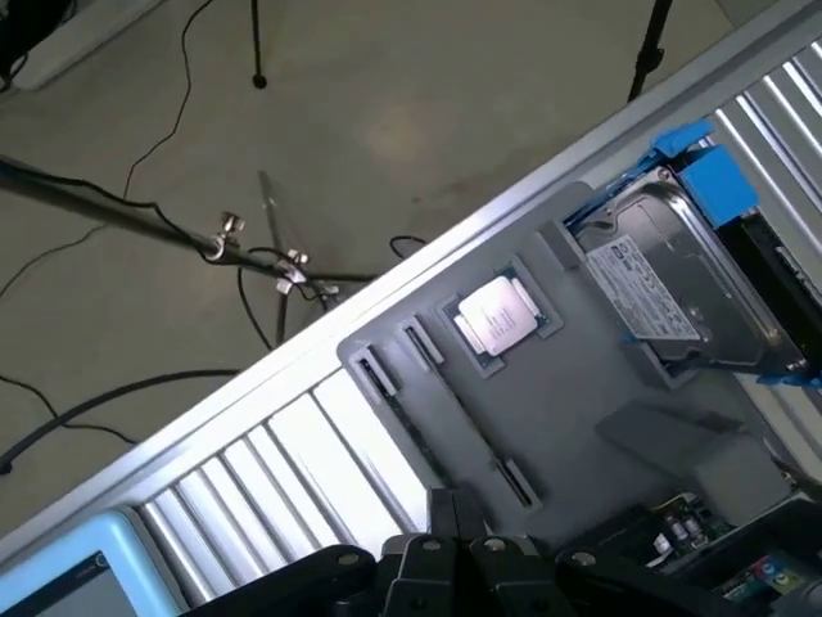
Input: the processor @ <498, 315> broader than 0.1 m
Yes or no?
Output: no
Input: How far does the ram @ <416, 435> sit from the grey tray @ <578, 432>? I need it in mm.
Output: The real-world distance between the grey tray @ <578, 432> and the ram @ <416, 435> is approximately 108 mm.
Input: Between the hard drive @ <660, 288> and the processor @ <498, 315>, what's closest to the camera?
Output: Of the hard drive @ <660, 288> and the processor @ <498, 315>, the one in front from the camera's view is the hard drive.
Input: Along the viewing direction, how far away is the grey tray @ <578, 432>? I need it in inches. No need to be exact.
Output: From where the picture was taken, the grey tray @ <578, 432> is about 13 in away.
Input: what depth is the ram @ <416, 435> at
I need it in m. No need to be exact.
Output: The ram @ <416, 435> lies at roughly 0.33 m from the camera.
